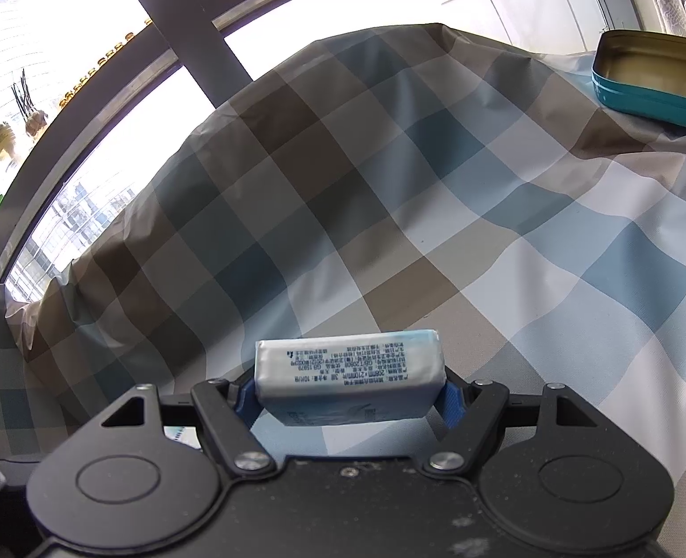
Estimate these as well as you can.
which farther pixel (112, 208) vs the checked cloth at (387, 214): Pixel (112, 208)
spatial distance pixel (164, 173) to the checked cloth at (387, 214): 246 mm
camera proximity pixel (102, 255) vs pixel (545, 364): Pixel (545, 364)
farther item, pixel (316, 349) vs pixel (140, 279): Pixel (140, 279)
